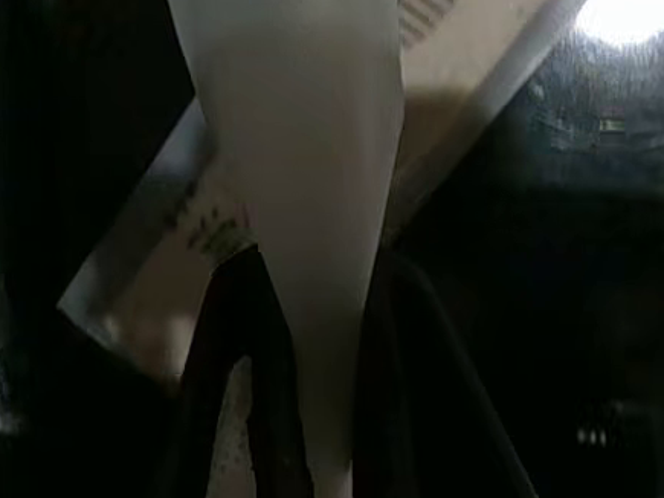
what depth is the spot at (174, 84) at
Answer:
The depth is 0.163 m.
At what distance from the camera does the spot at (594, 191) appear?
Answer:
The camera is 0.160 m from the spot at (594, 191).
What distance separates the spot at (28, 46) from the camera?
Answer:
It's about 0.164 m away.
What's the depth to the spot at (525, 9)?
Answer:
Approximately 0.150 m.
Q: distance between the spot at (469, 67) and the spot at (594, 191)?
Answer:
Just about 0.028 m.
So how far away from us is the spot at (469, 67) in this picture?
Answer:
Roughly 0.154 m.
For this image, determine the depth of the spot at (162, 100).
Answer:
Its depth is about 0.164 m.
